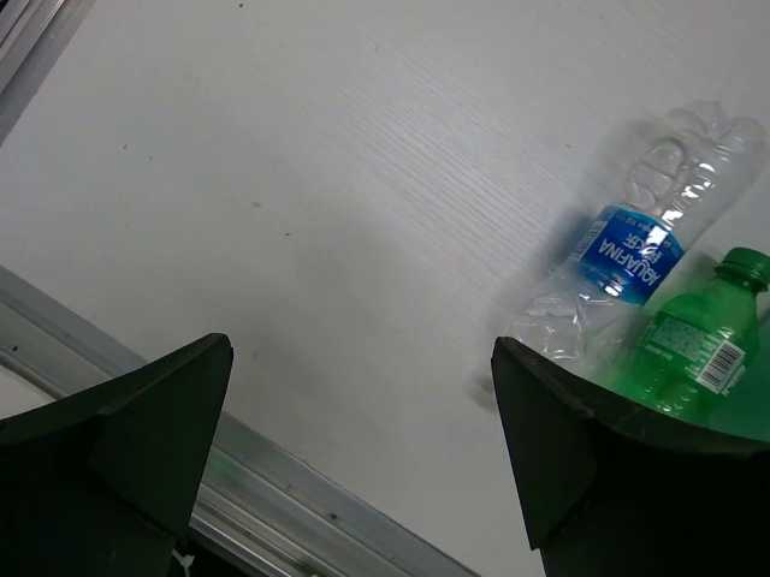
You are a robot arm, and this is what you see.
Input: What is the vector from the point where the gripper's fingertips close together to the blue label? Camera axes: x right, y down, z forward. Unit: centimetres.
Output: 16.0, -4.1, 13.9
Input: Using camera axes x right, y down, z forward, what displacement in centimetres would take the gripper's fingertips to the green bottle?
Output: 21.1, 1.5, 14.8
